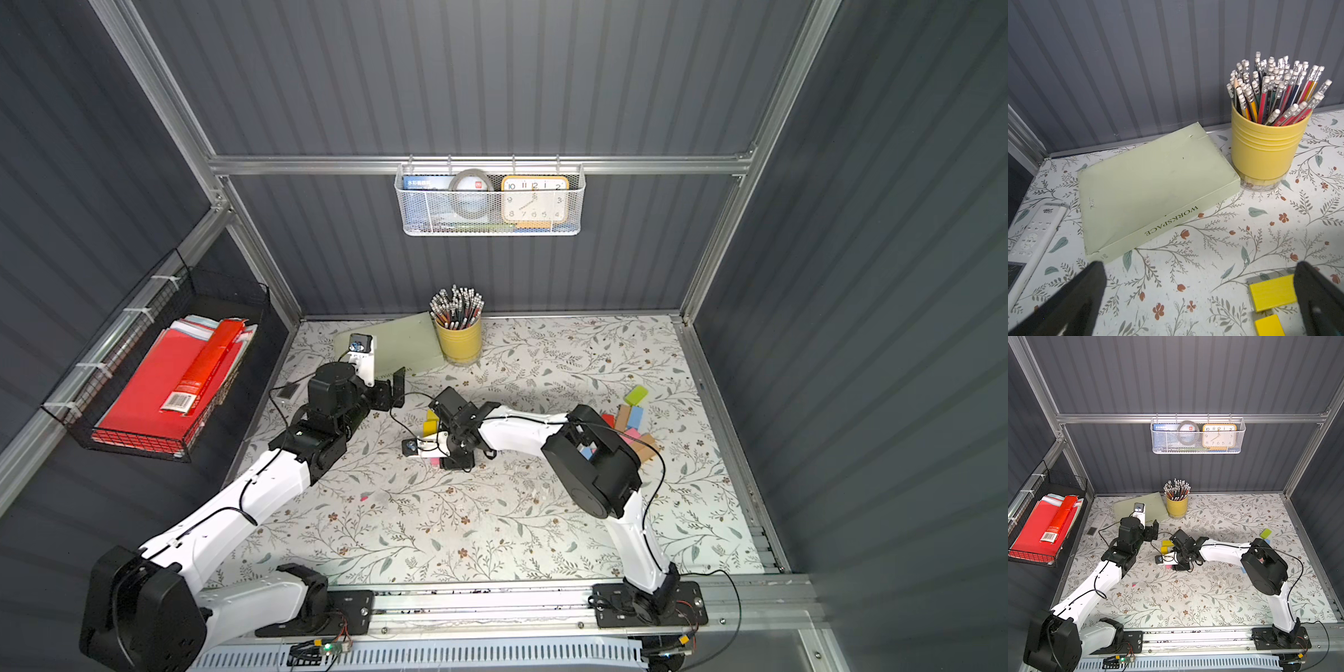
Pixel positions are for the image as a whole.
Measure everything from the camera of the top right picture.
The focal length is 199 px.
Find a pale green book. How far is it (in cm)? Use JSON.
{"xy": [1154, 190], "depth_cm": 35.5}
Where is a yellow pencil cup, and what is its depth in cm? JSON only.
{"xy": [1265, 152], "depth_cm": 29.6}
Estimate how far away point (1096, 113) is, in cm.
48.1
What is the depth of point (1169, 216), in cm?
32.8
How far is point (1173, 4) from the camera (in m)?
0.356
